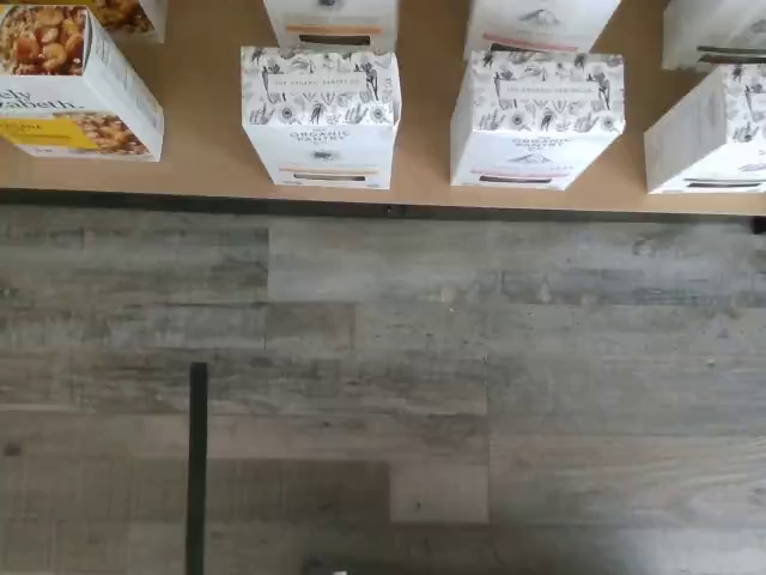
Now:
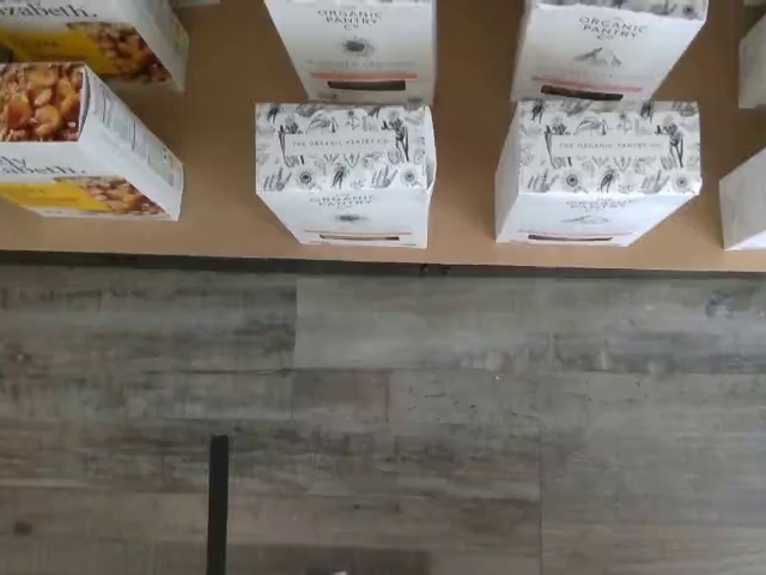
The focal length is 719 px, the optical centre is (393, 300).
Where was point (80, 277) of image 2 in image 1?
[64, 217]
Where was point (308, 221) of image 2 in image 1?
[286, 157]
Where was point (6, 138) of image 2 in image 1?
[16, 71]
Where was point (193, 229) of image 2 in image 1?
[175, 170]
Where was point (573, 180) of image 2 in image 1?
[518, 119]
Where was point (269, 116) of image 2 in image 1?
[254, 58]
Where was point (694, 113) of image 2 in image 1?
[619, 64]
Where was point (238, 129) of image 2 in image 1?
[216, 79]
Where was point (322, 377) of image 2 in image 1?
[293, 310]
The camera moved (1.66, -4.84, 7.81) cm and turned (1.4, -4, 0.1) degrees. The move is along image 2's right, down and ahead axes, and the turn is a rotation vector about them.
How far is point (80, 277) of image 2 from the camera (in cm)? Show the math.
In image 1: (64, 217)
Lens distortion: small
Without the rotation = (64, 217) rotated by (-1.4, 4, -0.1) degrees = (124, 237)
Disparity in x = 124 - 80 = 44 px
Pixels from centre = 124 - 393 = -269 px
Depth = (focal length × move right - pixels from centre × move ahead) / disparity = (719 × 1.66 - (-269) × 7.81) / 44 = (1193.54 - (-2100.89)) / 44 = 3294.43 / 44 = 74.9 cm
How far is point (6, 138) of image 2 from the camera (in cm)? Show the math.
In image 1: (16, 71)
Lens distortion: small
Without the rotation = (16, 71) rotated by (-1.4, 4, -0.1) degrees = (80, 98)
Disparity in x = 80 - 6 = 74 px
Pixels from centre = 80 - 393 = -313 px
Depth = (focal length × move right - pixels from centre × move ahead) / disparity = (719 × 1.66 - (-313) × 7.81) / 74 = (1193.54 - (-2444.53)) / 74 = 3638.07 / 74 = 49.2 cm
